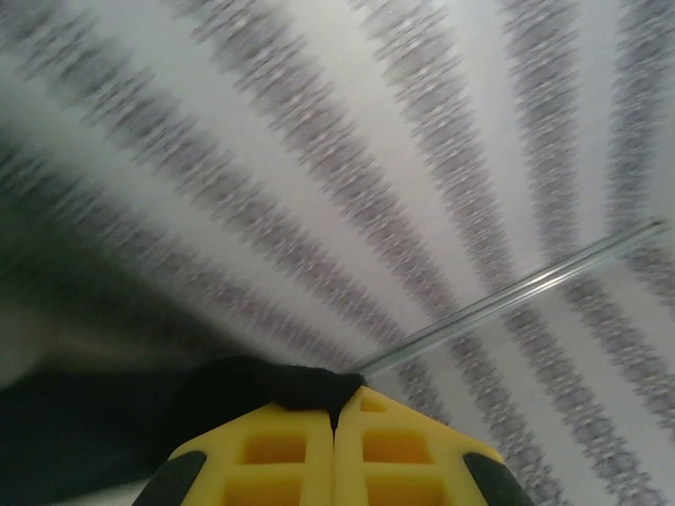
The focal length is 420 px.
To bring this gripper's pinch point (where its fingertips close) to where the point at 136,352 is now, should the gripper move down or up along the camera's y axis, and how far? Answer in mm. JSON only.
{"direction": "down", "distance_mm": 129}

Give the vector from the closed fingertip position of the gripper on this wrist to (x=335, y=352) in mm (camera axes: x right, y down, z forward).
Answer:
(11, 182, 841)

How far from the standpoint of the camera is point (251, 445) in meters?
0.071

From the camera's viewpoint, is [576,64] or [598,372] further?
[598,372]

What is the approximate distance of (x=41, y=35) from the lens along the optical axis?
0.331 meters

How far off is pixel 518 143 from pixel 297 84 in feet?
1.129

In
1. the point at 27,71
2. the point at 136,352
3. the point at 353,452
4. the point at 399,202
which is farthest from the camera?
the point at 136,352

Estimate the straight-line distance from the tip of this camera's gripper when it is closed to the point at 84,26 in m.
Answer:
0.384

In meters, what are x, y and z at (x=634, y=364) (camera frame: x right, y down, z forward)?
(0.568, 0.201, 0.767)

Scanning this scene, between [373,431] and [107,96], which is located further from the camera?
[107,96]

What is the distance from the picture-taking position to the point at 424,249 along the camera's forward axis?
0.725 meters

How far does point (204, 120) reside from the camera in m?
0.428

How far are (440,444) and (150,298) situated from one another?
621mm

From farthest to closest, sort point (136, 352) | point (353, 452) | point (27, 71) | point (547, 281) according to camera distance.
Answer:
point (547, 281), point (136, 352), point (27, 71), point (353, 452)

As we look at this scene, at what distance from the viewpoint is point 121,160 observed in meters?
0.435

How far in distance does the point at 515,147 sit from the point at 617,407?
527 millimetres

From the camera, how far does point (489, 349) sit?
897 millimetres

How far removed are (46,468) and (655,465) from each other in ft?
2.985

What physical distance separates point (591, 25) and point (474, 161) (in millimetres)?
201

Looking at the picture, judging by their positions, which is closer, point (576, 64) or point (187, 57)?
point (187, 57)

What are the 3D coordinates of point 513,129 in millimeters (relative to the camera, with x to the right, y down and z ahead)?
(250, -175, 565)

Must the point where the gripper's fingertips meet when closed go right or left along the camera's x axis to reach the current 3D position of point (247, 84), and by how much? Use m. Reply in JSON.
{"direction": "left", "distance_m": 0.084}

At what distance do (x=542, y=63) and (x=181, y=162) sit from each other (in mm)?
443

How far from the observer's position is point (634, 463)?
702mm

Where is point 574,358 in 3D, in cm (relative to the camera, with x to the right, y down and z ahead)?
(48.3, 20.3, 81.5)

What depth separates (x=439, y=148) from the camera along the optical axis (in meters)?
0.554

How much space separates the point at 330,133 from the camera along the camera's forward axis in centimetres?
48.6
